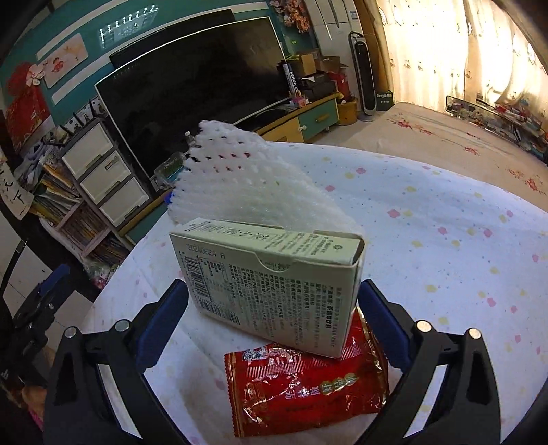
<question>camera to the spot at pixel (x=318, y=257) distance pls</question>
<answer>3.1 inches</answer>
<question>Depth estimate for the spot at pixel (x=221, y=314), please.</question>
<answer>5.1 inches</answer>
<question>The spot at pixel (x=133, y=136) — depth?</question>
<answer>41.9 inches</answer>
